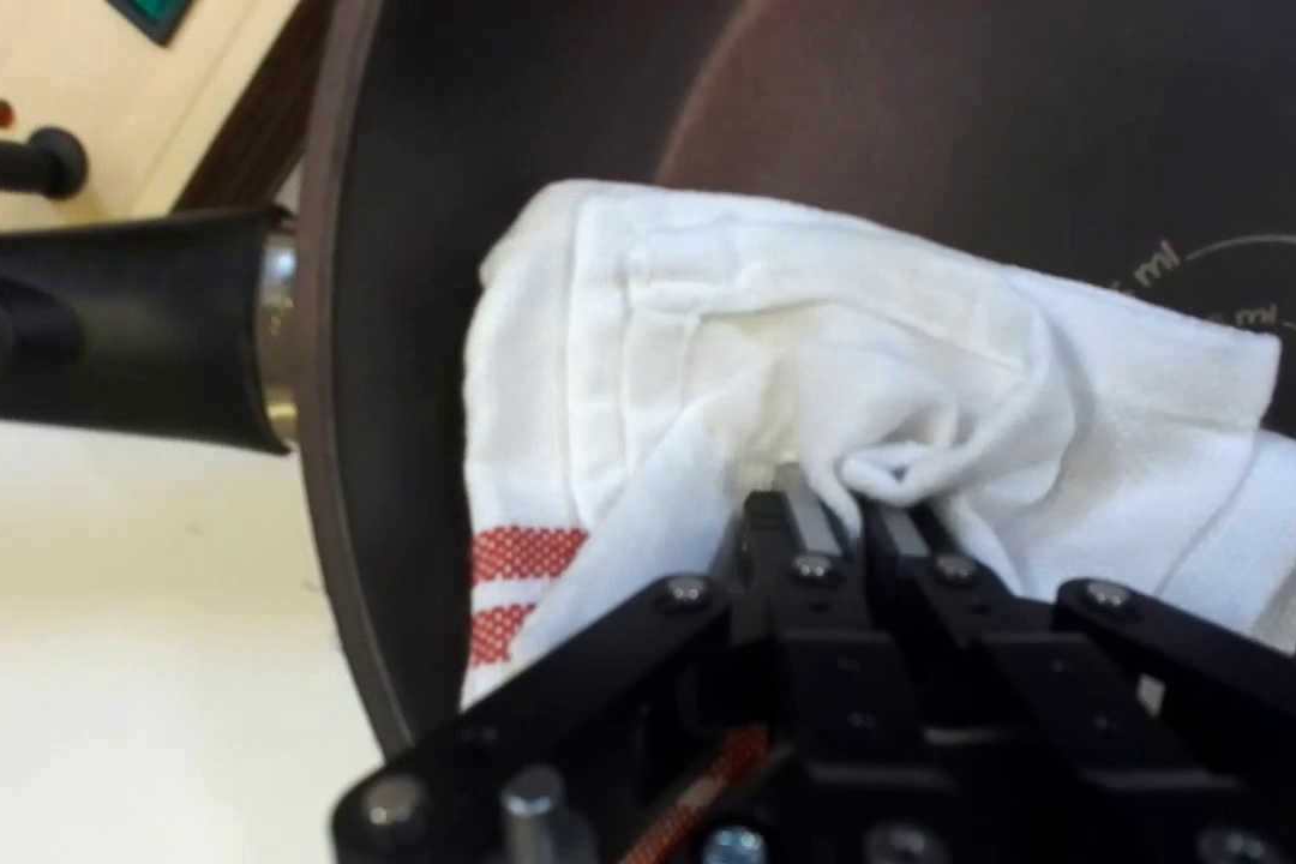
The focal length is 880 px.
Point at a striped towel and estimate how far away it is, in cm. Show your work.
Position in the image: (905, 361)
Opposite edges: (464, 446), (1273, 393)
Apparent size = sqrt((1273 - 464)**2 + (446 - 393)**2) = 811 px
Actual size ~ 13.6 cm
Distance from the camera = focal length * actual size / apparent size = 880 * 13.6 / 811 = 14.8 cm
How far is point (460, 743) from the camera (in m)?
0.090
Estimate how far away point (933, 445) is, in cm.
14.8
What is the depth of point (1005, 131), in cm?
16.5
